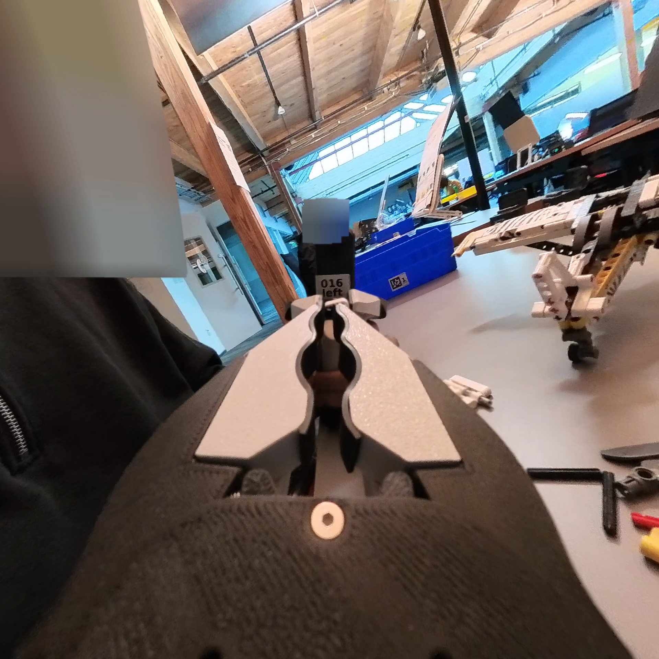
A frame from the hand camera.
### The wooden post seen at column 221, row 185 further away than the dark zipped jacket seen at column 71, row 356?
yes

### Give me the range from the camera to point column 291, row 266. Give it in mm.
2509 millimetres

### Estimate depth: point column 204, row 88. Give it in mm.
3668 millimetres

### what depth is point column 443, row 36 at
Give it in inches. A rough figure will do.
54 inches

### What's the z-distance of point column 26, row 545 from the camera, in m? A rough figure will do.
0.15 metres

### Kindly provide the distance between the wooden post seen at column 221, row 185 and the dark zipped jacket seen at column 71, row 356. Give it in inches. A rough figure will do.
79 inches

